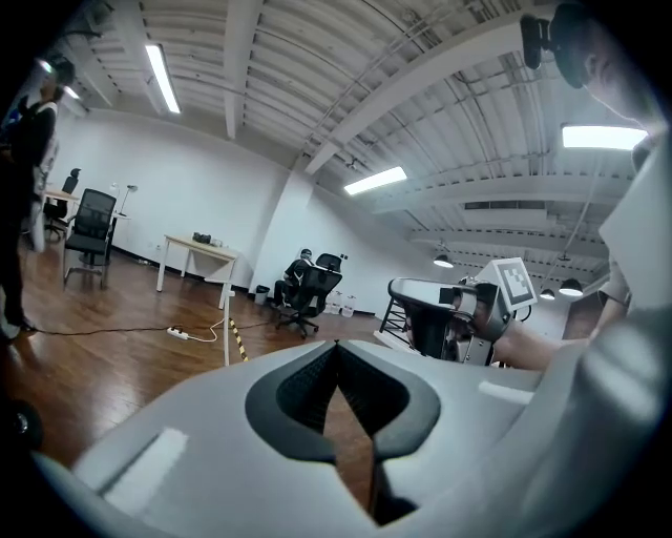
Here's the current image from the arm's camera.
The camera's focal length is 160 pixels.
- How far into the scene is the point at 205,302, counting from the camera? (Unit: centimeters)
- 183.4 centimeters
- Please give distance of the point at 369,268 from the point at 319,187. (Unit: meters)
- 2.444 meters
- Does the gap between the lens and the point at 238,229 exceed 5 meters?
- no
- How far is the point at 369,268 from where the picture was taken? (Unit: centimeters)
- 433.4 centimeters
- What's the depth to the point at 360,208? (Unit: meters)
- 3.878 meters
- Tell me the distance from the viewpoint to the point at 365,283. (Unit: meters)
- 4.369 meters
